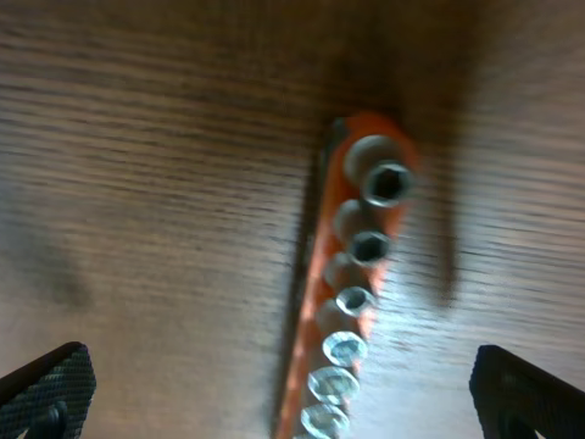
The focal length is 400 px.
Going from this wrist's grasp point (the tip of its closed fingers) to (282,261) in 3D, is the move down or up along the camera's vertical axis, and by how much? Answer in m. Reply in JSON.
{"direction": "up", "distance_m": 0.024}

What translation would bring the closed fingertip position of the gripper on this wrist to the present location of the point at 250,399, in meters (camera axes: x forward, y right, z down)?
(0.030, -0.010, 0.023)

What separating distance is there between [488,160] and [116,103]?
80mm

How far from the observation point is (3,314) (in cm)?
10.6

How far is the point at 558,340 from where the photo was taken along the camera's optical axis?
115 mm

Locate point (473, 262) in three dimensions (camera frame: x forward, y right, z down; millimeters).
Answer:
(101, 45, 11)

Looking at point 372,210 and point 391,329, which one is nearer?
point 372,210

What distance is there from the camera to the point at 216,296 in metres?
0.104

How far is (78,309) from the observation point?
10.5 cm

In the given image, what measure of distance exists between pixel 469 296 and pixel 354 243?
51mm

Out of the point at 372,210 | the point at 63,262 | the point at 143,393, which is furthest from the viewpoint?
the point at 143,393

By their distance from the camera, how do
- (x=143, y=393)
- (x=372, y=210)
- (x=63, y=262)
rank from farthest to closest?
(x=143, y=393), (x=63, y=262), (x=372, y=210)

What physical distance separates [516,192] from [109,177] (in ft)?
0.303

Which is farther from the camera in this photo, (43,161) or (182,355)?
(182,355)

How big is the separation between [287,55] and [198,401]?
10.7cm

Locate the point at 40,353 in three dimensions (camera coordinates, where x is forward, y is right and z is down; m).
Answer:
(0.113, -0.074, 0.039)

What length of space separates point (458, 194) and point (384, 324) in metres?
0.042

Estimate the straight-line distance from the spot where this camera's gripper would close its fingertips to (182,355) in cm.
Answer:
3.5

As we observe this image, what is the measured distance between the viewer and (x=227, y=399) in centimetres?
12.5

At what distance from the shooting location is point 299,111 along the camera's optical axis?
3.20 inches

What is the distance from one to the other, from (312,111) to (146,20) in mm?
36

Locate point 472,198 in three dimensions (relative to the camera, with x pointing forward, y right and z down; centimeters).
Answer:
(9.2, 4.1, -0.5)

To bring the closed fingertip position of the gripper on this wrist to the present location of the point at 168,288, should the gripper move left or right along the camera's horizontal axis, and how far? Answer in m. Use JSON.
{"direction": "left", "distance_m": 0.029}

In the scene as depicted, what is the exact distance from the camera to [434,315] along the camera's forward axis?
109mm

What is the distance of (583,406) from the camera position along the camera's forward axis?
0.066 meters

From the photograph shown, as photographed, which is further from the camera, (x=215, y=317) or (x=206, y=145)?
(x=215, y=317)

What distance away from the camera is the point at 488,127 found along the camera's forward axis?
0.275 ft
